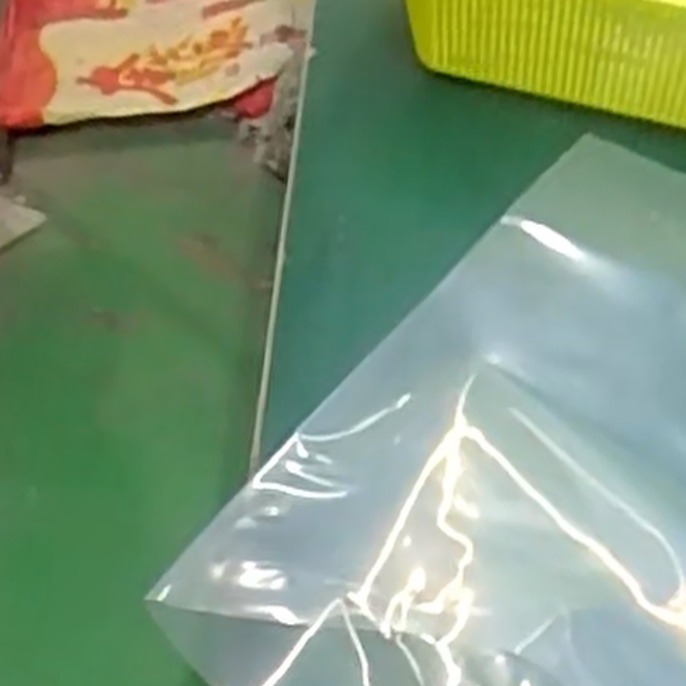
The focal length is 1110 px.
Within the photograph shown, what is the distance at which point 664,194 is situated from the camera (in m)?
0.460

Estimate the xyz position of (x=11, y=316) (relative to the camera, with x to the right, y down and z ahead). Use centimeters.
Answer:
(-41.8, -2.9, 145.4)

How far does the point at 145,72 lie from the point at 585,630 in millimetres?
1513

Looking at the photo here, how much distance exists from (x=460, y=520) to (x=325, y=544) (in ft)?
0.185

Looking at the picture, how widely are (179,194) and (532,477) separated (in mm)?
1292

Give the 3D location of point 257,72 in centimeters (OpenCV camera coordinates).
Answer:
(-11.6, -37.2, 161.9)

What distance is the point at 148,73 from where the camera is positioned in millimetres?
1709

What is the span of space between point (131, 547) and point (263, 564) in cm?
91.7

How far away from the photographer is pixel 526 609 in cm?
32.5

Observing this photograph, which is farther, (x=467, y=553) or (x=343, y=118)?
(x=343, y=118)

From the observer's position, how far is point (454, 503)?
1.154ft

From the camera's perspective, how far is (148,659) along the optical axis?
1.094 m

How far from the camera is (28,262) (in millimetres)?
1532

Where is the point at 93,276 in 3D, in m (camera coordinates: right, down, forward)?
(-0.332, -0.085, 1.535)

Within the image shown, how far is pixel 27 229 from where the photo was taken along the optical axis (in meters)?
1.566

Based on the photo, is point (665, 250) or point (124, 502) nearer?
point (665, 250)

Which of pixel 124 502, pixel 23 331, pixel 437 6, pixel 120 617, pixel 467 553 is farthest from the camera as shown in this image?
pixel 23 331

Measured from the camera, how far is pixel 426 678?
31.0 centimetres

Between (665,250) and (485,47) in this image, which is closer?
(665,250)

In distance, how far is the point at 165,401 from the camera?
134.2cm

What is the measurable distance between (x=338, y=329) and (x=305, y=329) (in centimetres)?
1.2

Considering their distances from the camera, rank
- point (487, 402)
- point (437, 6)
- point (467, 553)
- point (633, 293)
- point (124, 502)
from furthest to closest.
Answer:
point (124, 502), point (437, 6), point (633, 293), point (487, 402), point (467, 553)

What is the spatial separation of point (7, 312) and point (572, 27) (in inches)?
45.18
